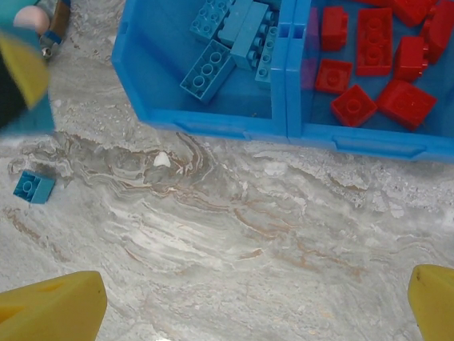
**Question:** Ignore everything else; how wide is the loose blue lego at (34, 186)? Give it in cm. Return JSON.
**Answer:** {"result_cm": 3.9}

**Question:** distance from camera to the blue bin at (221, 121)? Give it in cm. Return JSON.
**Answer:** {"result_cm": 29.3}

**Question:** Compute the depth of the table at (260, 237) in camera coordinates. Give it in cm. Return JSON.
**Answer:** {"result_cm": 32.1}

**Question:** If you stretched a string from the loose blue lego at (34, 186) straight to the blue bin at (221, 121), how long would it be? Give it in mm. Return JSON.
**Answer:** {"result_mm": 254}

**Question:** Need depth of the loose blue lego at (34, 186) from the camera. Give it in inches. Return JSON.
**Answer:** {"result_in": 14.6}

